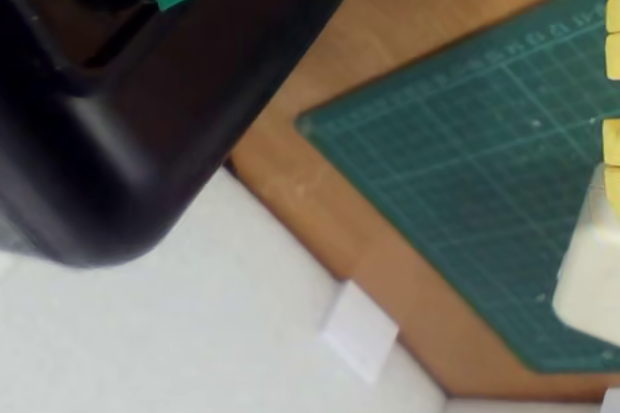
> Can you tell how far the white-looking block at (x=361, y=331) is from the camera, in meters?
Estimated at 0.686 m.
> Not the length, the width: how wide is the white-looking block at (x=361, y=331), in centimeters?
I'd say 7.1 cm.
